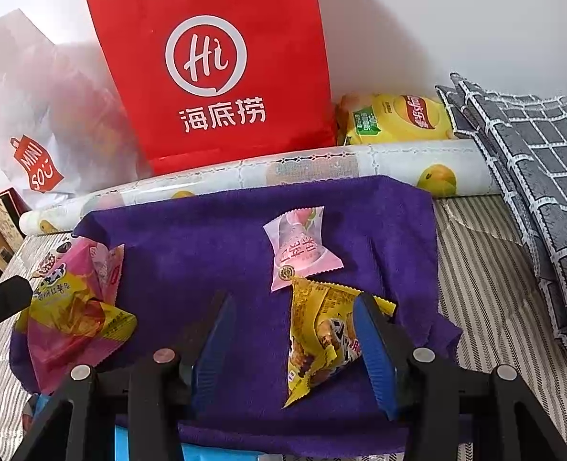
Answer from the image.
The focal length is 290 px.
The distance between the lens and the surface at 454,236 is 0.232 meters.
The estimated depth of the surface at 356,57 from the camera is 0.321 meters.
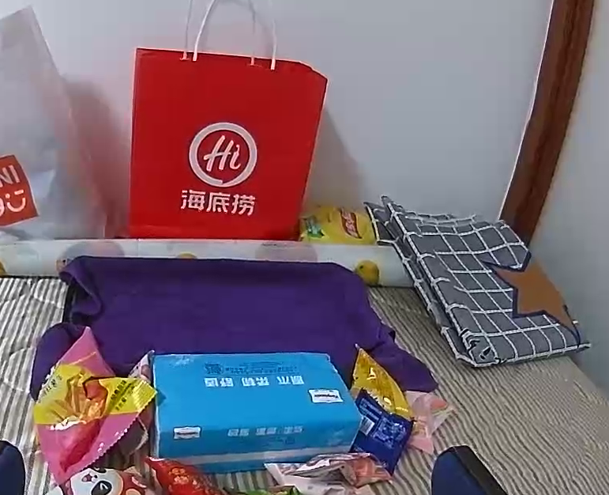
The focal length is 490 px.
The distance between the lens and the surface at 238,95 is 0.567 meters.
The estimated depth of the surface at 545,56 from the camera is 0.773 meters.
